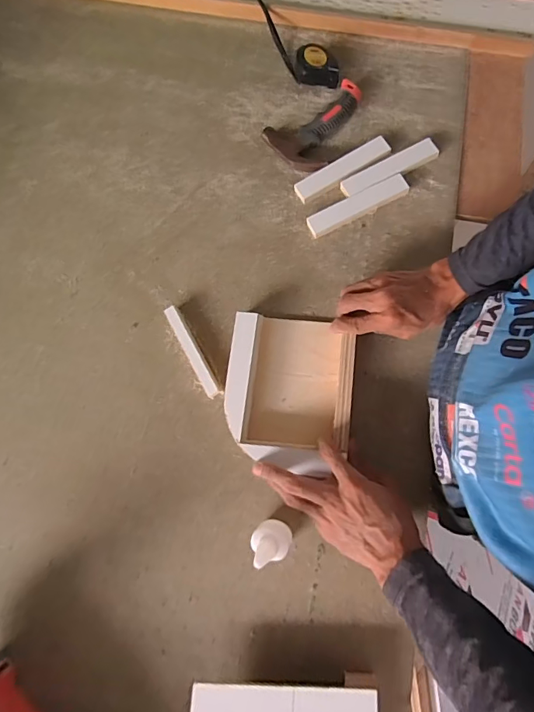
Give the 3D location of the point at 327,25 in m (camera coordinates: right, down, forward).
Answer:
(0.094, -0.532, 0.599)

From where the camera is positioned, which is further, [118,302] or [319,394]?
[118,302]

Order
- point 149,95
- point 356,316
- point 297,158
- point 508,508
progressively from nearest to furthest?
point 508,508
point 356,316
point 297,158
point 149,95

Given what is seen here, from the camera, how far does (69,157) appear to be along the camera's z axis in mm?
634

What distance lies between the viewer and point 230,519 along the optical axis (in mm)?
553

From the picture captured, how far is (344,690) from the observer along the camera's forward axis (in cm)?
48.8

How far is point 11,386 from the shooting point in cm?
60.7

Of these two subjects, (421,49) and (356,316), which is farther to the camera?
(421,49)

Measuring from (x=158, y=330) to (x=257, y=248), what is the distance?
16.6 cm

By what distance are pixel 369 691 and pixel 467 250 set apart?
453 mm

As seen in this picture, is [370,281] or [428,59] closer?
[370,281]

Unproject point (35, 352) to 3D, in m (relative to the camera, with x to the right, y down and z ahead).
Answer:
(-0.283, -0.018, 0.613)

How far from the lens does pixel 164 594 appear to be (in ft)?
1.815

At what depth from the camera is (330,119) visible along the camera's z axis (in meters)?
0.566

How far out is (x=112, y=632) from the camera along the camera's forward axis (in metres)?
0.554

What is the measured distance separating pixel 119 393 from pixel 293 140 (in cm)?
40.5

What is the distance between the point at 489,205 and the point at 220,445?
18.80 inches

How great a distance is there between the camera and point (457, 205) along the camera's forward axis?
21.60 inches

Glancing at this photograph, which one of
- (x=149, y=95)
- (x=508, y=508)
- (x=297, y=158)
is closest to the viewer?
(x=508, y=508)

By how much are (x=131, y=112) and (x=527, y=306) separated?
0.611 metres

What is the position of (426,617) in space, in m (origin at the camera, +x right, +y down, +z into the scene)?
(0.144, 0.219, 0.417)

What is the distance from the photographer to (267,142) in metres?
0.587

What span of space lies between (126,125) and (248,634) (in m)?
0.665
